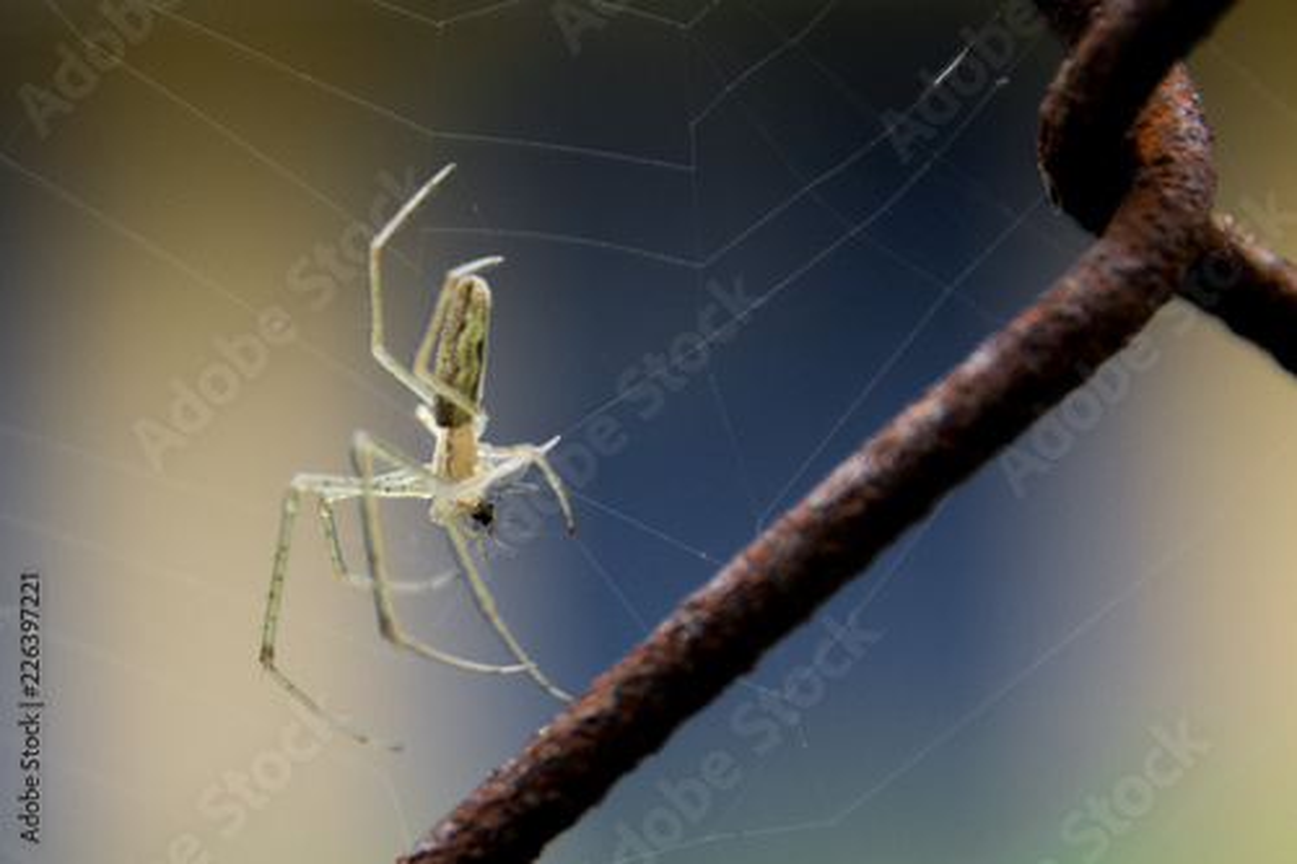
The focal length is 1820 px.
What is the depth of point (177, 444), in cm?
6.4
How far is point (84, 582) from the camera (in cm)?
6.5
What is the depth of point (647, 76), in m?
0.065
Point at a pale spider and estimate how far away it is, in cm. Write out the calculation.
Position in the image: (408, 476)
Edges: (367, 740), (450, 164)
Span in the image = sqrt((450 - 367)^2 + (740 - 164)^2) = 582 px
Actual span: about 1.8 cm
Distance from the camera = focal length * actual span / span in the image = 1820 * 1.8 / 582 = 5.6 cm
